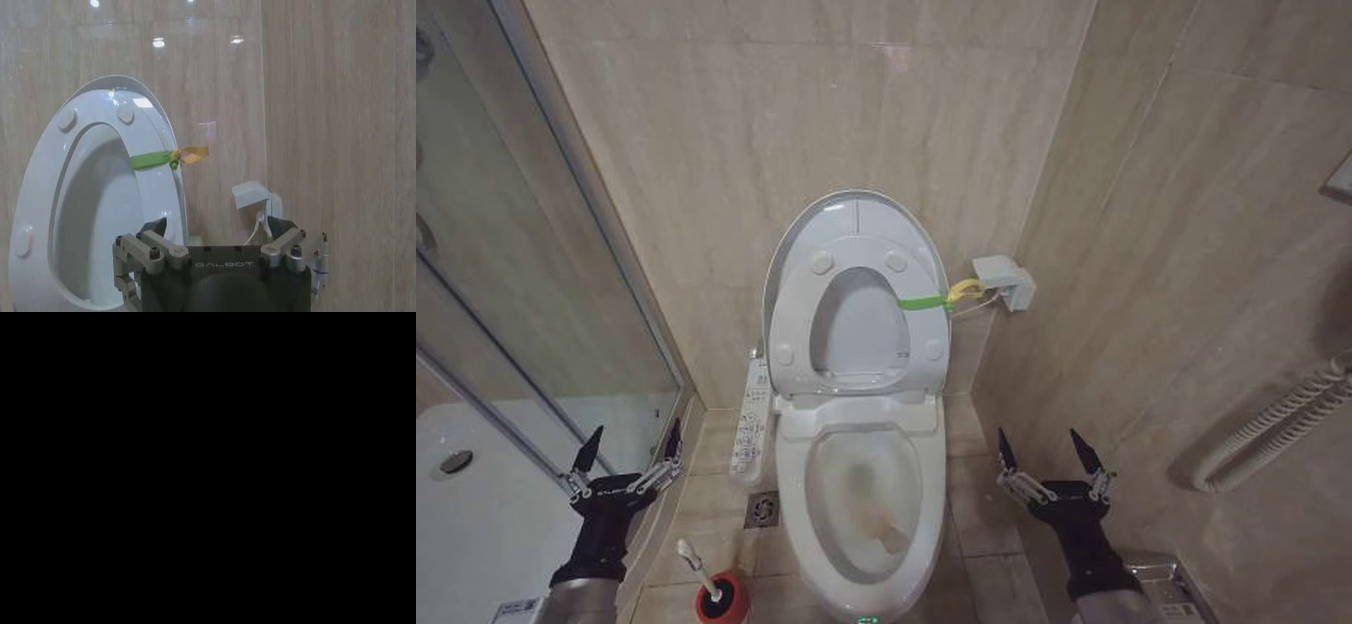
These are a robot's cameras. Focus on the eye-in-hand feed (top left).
Work out how far the upright seat at x=97, y=123 is from point x=237, y=164. (in inches) Roughly is fine. Format: JSON
Answer:
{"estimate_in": 18}
Please tell me the depth of the upright seat at x=97, y=123 as seen from the camera. (in inches) Roughly is fine. Format: JSON
Answer:
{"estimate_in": 18}
From this vantage point, how far off is point x=237, y=164 (inches)? Roughly is fine. Format: JSON
Answer:
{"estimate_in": 29}
Which is nearest the camera out of point x=103, y=60 and point x=366, y=273? Format: JSON
Answer:
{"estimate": "point x=366, y=273"}
